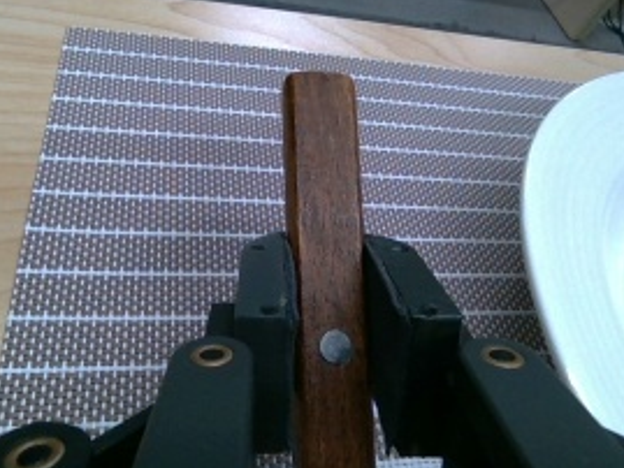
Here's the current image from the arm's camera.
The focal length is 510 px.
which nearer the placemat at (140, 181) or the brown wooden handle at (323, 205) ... The brown wooden handle
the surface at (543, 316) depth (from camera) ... 10.7 centimetres
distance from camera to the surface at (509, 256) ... 16.6 centimetres
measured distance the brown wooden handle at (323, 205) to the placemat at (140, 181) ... 7.3 centimetres
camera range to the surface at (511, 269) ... 16.3 centimetres
